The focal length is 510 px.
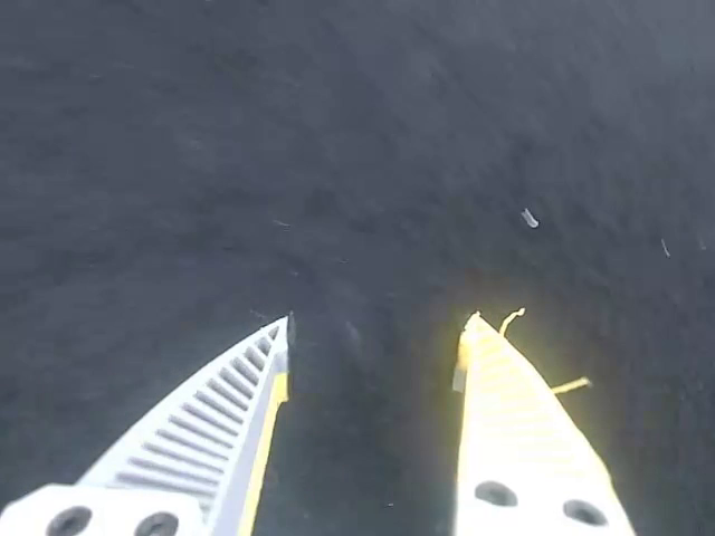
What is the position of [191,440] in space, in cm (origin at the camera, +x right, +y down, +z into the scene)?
(-2.6, 3.1, 8.7)

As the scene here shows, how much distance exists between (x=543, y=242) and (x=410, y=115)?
0.07 metres

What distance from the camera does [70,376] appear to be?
0.17 m

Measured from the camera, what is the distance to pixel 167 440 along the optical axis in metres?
0.09

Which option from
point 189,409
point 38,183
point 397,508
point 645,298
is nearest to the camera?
point 189,409

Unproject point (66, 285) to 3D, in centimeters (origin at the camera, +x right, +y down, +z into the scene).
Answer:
(-9.2, 0.8, 16.9)

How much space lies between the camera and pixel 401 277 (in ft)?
0.64

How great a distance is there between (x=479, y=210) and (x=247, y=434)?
0.460ft

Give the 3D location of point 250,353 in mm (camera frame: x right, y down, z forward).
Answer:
(-21, 21, 113)

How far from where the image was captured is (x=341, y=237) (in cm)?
19.1

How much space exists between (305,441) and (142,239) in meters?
0.09

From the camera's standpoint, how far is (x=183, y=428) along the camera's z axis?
89mm

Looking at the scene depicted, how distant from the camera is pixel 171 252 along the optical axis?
6.97 inches

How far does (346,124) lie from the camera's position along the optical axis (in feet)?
0.63

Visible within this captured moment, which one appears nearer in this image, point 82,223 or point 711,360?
point 82,223

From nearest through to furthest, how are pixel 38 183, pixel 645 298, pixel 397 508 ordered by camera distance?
1. pixel 38 183
2. pixel 397 508
3. pixel 645 298

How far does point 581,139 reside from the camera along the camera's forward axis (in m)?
0.21

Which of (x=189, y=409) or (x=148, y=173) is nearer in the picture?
(x=189, y=409)

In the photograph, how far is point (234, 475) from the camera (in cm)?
8.1

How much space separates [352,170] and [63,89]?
103 mm

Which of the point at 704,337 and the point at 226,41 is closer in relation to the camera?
the point at 226,41

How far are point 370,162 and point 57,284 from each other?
11.6 centimetres
